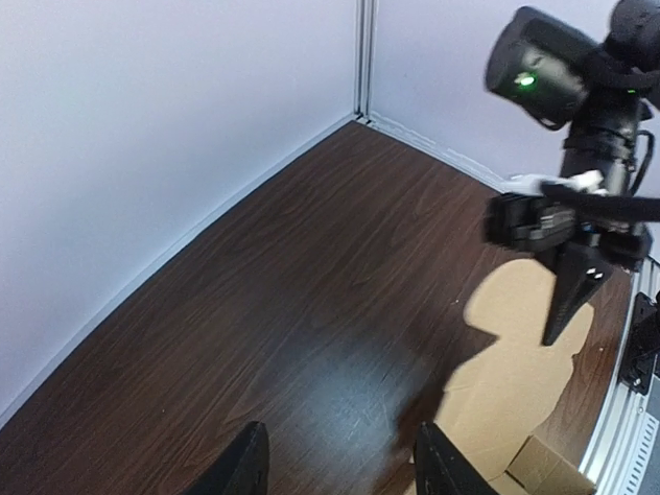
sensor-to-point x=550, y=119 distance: 195 mm.
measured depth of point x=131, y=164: 422 mm.
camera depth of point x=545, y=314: 196 mm.
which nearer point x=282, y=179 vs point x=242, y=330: Point x=242, y=330.
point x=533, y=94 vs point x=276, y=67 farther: Point x=276, y=67.
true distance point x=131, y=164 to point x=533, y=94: 467 mm.
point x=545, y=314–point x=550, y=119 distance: 131 mm.
